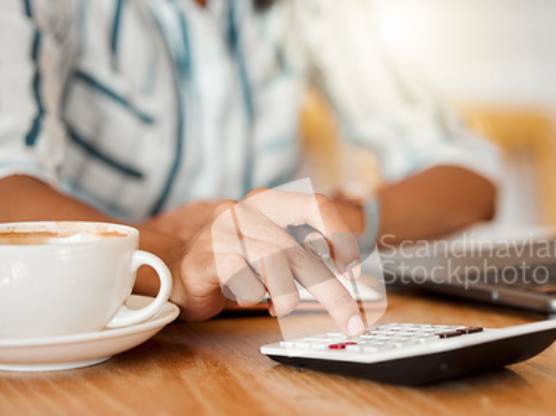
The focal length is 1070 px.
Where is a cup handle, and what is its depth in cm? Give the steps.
Location: (156, 303)
Opposite edges: (129, 325), (160, 260)
Span in the image = √((160 - 129)² + (325 - 260)²) = 72 px
Physical span ≈ 4.0 cm
Distance from the camera = focal length · physical span / span in the image = 1070 · 4.0 / 72 = 59.4 cm
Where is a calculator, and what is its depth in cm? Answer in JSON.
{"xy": [418, 349], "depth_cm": 51.7}
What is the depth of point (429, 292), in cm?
78.5
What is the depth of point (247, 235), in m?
0.608
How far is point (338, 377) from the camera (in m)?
0.558
